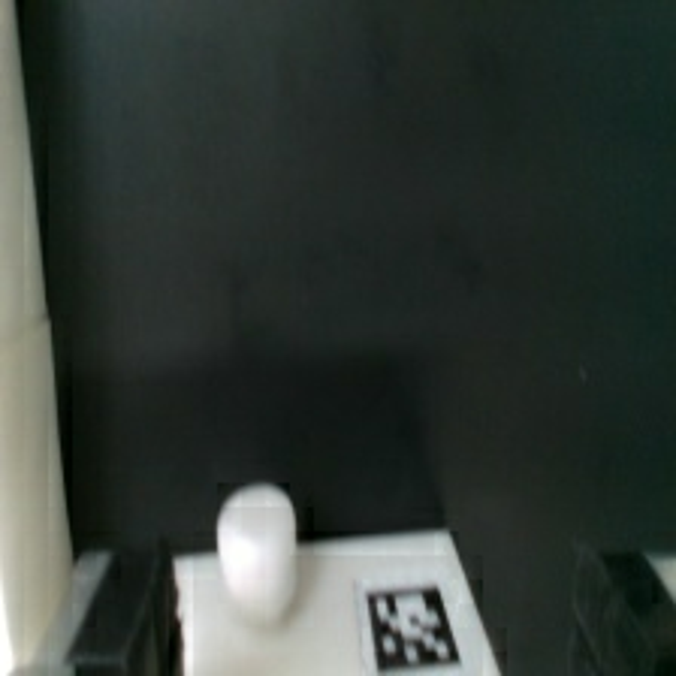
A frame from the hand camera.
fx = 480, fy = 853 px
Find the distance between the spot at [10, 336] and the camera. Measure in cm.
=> Estimated at 11.5 cm.
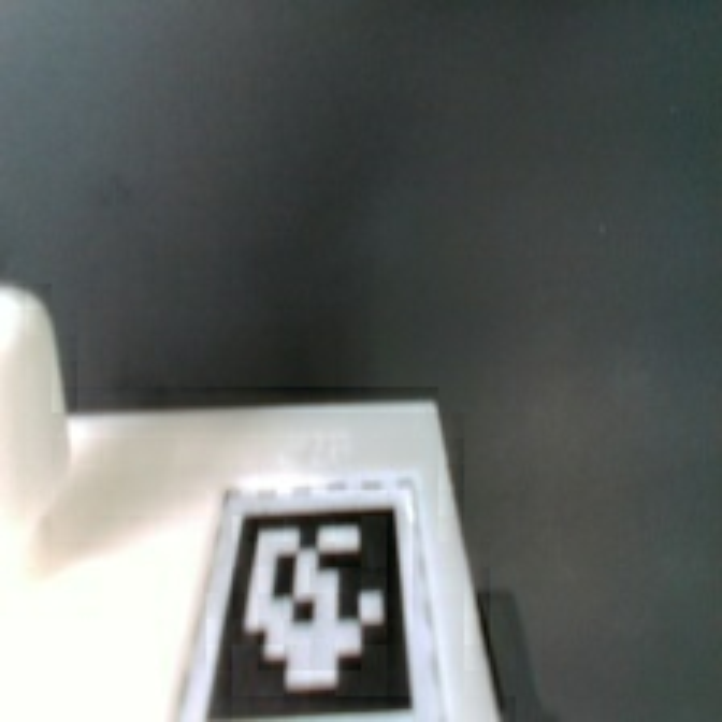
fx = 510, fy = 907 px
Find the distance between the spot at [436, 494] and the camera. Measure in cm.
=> Estimated at 8.6 cm.
